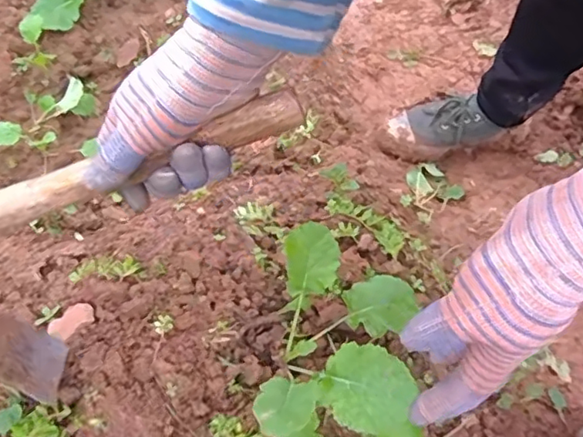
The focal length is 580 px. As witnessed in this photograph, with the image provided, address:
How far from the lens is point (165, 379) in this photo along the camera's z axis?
21.60 inches

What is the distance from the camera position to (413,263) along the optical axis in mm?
722

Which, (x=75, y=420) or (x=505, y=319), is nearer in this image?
(x=505, y=319)

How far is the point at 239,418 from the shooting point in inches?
21.54

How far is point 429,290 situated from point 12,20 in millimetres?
782

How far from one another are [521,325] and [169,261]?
17.08 inches

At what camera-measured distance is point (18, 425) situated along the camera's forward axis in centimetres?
52.3

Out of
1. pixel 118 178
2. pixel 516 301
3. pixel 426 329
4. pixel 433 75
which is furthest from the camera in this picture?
pixel 433 75

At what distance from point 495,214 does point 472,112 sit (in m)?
0.176

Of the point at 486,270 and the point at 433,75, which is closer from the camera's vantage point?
the point at 486,270

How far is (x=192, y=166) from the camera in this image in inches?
14.69

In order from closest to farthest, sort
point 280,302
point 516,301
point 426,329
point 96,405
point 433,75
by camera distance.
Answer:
point 516,301
point 426,329
point 96,405
point 280,302
point 433,75

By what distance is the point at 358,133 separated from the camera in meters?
1.033

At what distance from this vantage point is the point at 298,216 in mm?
730

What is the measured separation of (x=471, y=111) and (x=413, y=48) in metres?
0.337

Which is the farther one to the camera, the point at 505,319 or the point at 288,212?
the point at 288,212

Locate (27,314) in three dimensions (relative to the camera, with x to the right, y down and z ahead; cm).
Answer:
(-29.1, 10.5, 63.0)

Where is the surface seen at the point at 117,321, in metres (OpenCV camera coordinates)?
(-0.177, 0.105, 0.586)

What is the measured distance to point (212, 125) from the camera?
14.67 inches

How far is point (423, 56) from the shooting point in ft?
3.965

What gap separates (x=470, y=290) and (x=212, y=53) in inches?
7.70

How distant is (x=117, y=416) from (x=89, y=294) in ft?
0.432

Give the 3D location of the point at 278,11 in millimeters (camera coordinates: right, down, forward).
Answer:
(-8, -121, 335)
